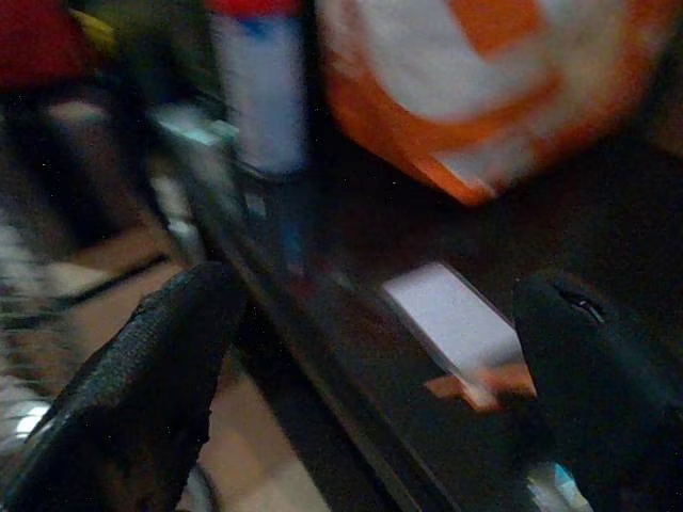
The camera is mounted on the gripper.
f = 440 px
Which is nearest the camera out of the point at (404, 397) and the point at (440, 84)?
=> point at (404, 397)
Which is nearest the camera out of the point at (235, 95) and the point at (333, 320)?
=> point at (333, 320)
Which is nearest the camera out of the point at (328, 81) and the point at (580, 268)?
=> point at (580, 268)
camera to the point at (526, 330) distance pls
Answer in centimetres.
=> 9.2
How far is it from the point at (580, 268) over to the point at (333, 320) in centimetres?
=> 19.7
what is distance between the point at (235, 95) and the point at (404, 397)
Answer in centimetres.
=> 28.7
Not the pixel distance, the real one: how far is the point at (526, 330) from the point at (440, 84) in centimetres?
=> 25.9
